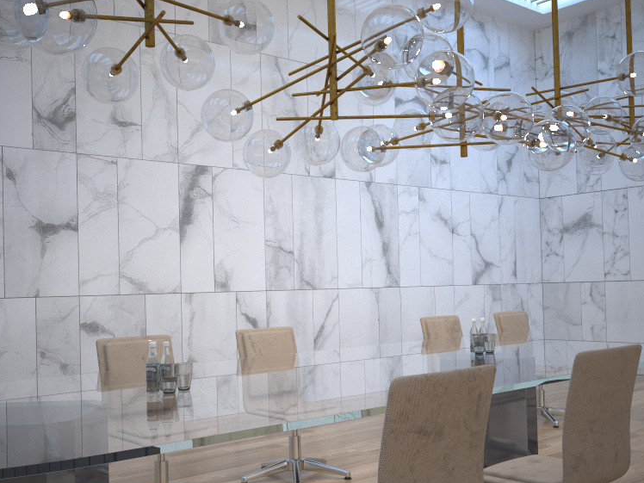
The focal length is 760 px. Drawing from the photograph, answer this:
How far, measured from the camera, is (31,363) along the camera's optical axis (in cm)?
639

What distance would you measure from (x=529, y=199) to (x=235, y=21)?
26.6 ft

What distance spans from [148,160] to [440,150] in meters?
4.15

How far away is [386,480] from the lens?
7.45 feet

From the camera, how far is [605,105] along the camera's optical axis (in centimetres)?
547

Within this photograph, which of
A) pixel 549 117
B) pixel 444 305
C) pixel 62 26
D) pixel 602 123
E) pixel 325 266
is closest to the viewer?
pixel 62 26

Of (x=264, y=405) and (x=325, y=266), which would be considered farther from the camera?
(x=325, y=266)

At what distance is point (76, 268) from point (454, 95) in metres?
4.26

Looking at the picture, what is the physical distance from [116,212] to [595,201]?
6.71 m

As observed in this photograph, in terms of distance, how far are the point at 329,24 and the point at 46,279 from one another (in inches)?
147

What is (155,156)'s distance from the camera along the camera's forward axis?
726 cm

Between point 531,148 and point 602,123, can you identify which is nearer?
point 531,148

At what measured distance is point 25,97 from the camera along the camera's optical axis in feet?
21.4

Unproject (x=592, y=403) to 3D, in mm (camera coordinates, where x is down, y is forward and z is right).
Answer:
(639, 2970, 1069)

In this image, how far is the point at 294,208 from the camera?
8.29m

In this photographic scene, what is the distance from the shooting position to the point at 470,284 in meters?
10.1

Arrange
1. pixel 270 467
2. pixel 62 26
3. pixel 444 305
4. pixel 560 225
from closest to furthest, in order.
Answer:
pixel 62 26 → pixel 270 467 → pixel 444 305 → pixel 560 225

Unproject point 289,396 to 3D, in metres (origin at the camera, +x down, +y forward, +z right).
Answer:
(0.62, 3.02, -0.13)

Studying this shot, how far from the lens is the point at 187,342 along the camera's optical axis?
7.34 m

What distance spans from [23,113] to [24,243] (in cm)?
109

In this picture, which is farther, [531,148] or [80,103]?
[80,103]

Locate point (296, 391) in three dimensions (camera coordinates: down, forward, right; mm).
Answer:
(626, 3173, -106)

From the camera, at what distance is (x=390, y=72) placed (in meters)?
4.52
